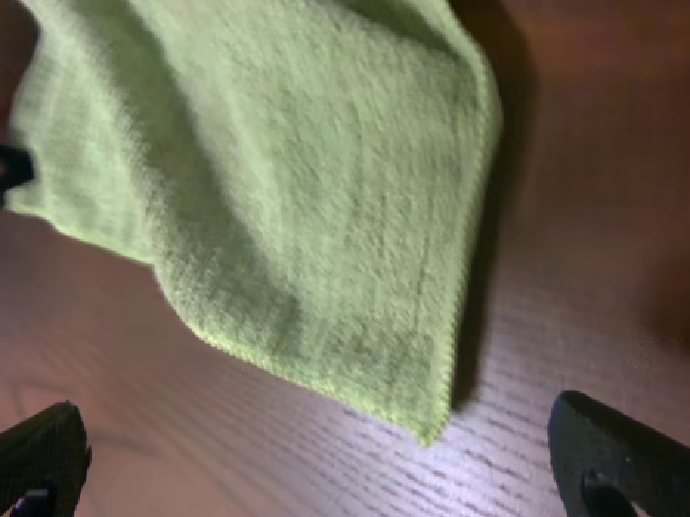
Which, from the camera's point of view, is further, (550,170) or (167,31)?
(167,31)

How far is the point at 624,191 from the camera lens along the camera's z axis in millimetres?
119

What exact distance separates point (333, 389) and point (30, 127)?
0.843 ft

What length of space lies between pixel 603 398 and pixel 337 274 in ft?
0.266

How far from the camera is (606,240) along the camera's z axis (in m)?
0.121

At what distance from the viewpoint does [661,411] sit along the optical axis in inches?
4.62

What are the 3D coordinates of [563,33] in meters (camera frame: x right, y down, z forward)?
(0.054, -0.056, 0.124)

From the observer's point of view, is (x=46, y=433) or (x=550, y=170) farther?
(x=550, y=170)

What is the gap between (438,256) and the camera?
139 mm

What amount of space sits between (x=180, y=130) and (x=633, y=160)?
0.163m

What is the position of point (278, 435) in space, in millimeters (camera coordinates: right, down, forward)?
(-26, 70, 187)

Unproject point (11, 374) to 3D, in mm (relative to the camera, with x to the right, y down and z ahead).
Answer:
(-255, 89, 344)

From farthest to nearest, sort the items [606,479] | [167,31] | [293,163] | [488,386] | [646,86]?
[167,31] → [293,163] → [488,386] → [646,86] → [606,479]

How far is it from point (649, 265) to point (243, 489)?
0.564ft

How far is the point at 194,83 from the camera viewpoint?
0.196m

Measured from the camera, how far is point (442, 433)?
148 millimetres

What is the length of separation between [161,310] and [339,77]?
145 millimetres

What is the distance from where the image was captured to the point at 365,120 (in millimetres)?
143

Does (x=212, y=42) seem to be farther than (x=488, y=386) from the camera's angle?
Yes

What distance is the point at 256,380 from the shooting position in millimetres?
192

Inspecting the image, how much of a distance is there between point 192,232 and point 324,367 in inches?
2.99

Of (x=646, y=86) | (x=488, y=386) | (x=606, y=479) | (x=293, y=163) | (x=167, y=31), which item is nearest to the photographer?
(x=606, y=479)

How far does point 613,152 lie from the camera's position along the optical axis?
119mm
